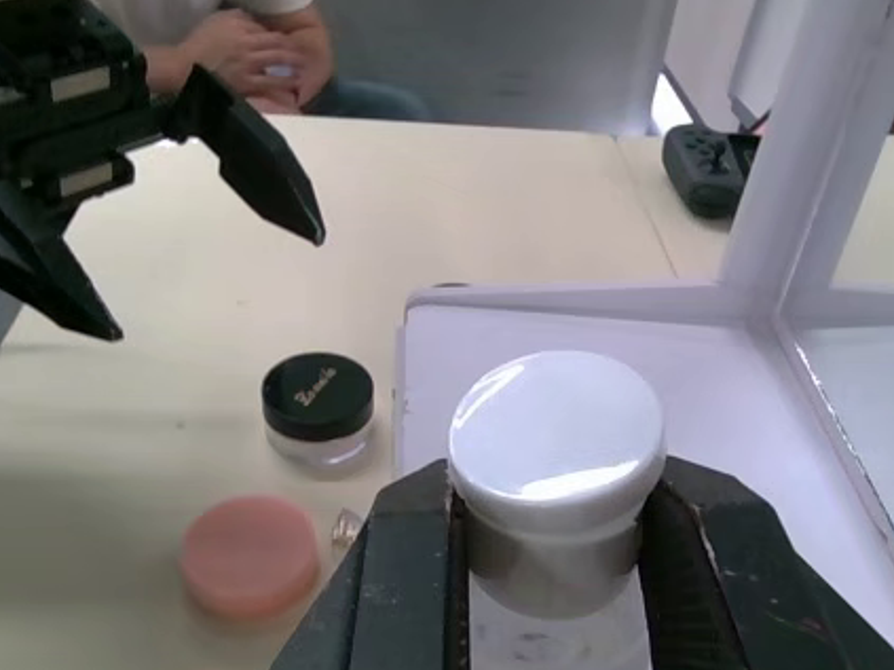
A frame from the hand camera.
Operator: how wide the black-lidded compact is?
Robot: around 0.050 m
